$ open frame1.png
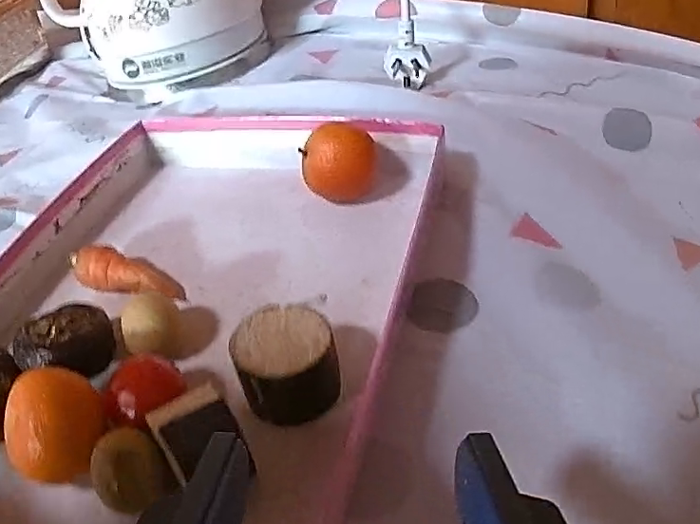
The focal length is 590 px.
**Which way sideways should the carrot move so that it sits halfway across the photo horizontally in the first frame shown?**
Right.

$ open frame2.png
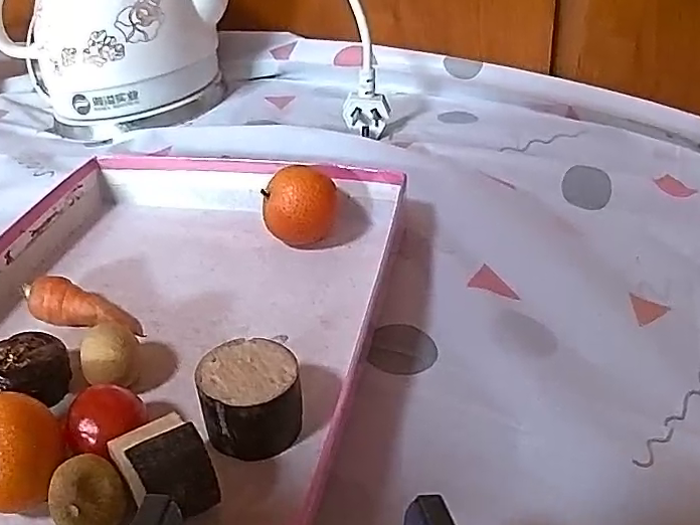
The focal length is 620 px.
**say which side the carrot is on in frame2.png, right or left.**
Left.

